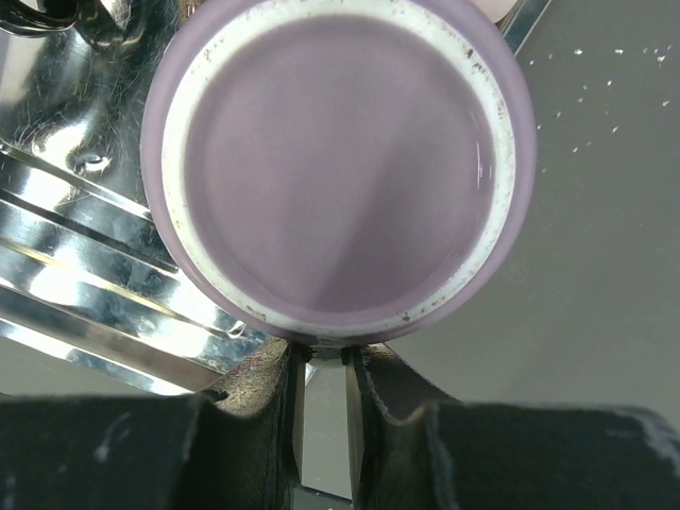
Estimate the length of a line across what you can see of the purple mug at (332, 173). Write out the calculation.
Real span ≈ 8.0 cm
Opposite edges: (142, 173), (533, 173)
Span in pixels = 533 − 142 = 391 px
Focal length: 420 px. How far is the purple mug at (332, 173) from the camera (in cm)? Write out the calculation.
Depth = focal length × real span ÷ span in pixels = 420 × 8.0 ÷ 391 = 8.6 cm
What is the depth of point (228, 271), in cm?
9.0
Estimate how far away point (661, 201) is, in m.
0.185
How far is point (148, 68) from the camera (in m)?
0.160
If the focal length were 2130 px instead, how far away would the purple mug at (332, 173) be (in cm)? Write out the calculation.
Depth = focal length × real span ÷ span in pixels = 2130 × 8.0 ÷ 391 = 43.6 cm
